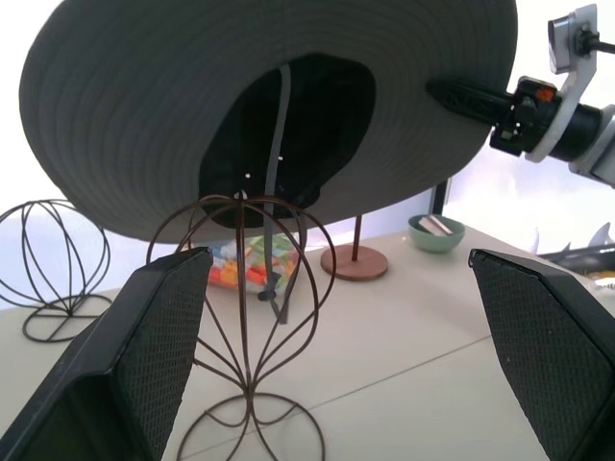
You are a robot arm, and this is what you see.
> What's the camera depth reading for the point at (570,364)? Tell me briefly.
Maybe 6.7 centimetres.
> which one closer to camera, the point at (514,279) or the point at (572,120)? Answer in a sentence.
It looks like the point at (514,279) is nearer.
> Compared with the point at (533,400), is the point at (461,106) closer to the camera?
No.
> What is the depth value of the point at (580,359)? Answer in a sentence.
It's about 6.4 centimetres away.
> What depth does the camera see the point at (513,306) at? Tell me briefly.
About 8.4 centimetres.
